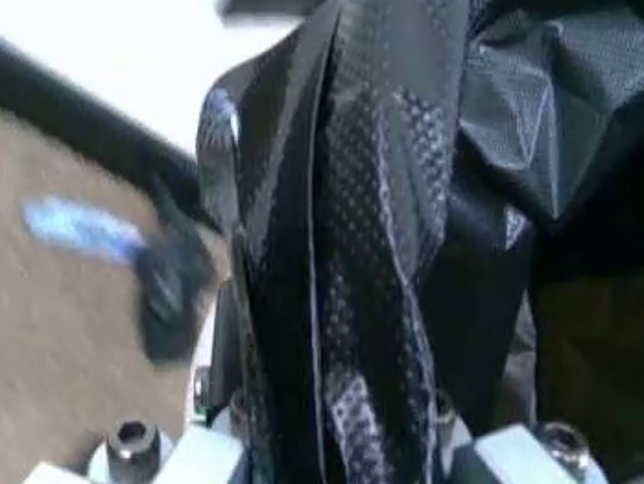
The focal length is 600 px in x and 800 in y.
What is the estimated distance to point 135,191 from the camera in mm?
511

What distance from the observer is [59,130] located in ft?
1.508

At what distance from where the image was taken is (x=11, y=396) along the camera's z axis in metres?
0.394

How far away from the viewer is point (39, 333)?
42.2 cm

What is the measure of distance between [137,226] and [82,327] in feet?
0.292

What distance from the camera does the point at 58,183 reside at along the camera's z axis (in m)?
0.467

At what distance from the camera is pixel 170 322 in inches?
19.62

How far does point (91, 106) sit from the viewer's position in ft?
1.462

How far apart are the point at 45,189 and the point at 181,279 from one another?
0.412 feet

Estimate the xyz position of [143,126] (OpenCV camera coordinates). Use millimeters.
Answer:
(-142, -68, 467)

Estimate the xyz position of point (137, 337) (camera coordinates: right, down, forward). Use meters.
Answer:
(-0.151, 0.059, 0.478)

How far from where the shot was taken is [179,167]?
1.647ft

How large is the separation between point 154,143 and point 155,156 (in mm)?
13

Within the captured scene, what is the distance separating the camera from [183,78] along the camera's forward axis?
0.440 meters

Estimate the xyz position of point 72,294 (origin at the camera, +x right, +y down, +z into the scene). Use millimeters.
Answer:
(-194, 31, 450)

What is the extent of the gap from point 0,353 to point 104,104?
15.7cm
